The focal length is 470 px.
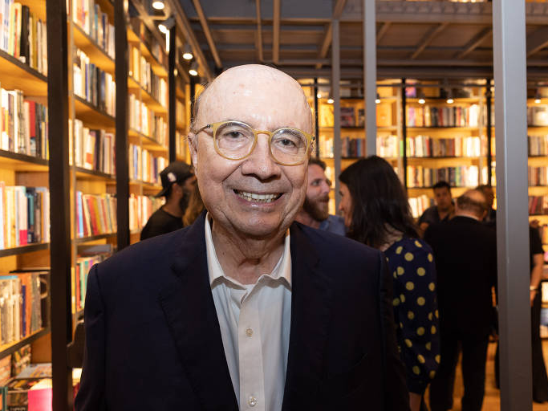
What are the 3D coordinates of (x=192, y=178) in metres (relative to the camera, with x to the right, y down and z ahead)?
(-0.59, -0.19, 3.43)

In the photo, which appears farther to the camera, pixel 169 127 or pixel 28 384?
pixel 169 127

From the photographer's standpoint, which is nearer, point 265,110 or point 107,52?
point 265,110

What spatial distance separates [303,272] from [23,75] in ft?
6.88

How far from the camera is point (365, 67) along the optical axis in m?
3.32

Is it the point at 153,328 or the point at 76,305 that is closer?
the point at 153,328

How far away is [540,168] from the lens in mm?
7282

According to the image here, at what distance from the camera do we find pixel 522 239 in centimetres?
146

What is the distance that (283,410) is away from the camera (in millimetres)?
949

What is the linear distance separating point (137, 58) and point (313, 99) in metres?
3.79

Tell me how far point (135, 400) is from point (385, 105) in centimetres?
732

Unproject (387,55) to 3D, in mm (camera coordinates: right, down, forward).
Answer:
(1704, -2238, 7096)

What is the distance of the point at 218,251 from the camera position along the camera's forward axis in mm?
1076

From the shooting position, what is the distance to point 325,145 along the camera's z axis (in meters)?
7.45

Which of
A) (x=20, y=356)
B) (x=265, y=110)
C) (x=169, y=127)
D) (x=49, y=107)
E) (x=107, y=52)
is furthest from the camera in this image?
(x=169, y=127)

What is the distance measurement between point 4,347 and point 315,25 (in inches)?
195

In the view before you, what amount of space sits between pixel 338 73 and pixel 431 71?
314 cm

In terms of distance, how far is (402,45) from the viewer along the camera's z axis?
6655 mm

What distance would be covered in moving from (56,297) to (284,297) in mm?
1466

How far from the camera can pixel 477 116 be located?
745cm

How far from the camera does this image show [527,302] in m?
1.46

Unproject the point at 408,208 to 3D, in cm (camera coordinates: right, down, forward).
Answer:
(63, 1, 222)

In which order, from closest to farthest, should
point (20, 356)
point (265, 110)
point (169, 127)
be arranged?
point (265, 110), point (20, 356), point (169, 127)
